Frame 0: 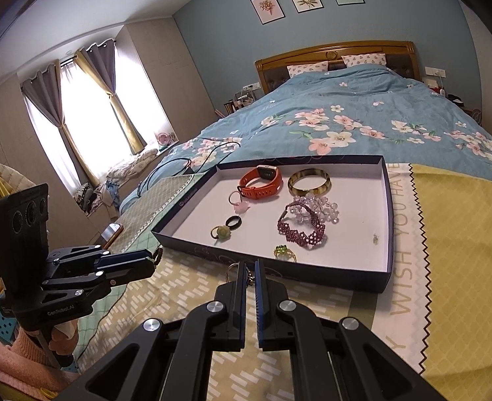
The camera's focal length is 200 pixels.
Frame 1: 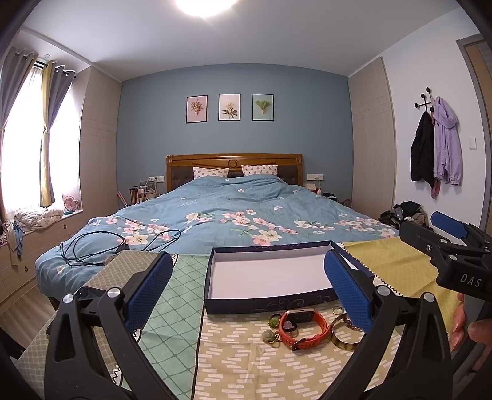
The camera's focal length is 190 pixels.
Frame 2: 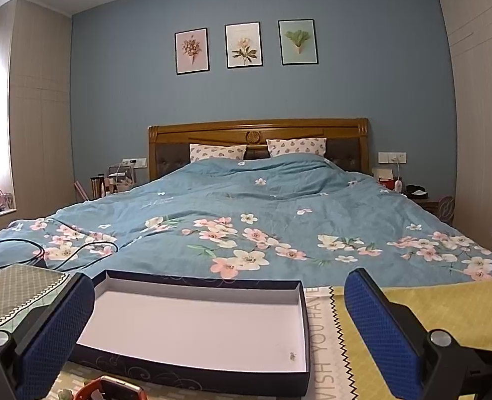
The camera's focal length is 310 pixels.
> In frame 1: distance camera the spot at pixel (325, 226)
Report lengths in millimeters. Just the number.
937
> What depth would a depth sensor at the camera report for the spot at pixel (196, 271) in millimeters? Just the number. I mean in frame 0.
227
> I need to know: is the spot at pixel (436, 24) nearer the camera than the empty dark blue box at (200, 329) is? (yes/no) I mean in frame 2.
No.
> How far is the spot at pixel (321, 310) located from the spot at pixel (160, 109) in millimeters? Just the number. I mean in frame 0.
2668
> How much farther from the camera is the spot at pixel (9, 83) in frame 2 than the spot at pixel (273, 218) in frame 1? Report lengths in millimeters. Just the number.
785
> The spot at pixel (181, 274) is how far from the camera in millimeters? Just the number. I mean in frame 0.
230
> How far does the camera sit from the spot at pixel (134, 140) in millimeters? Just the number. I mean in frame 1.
2360
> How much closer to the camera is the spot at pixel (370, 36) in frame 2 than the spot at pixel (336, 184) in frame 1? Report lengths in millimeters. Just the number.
438
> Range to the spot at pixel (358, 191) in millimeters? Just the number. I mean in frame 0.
236
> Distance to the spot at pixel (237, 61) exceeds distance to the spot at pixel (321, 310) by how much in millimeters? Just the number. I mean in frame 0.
2040
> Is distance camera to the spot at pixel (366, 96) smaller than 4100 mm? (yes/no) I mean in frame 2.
Yes.
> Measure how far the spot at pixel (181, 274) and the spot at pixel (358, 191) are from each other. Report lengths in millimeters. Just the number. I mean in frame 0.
250
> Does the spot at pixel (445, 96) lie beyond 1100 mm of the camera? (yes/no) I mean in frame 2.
Yes.
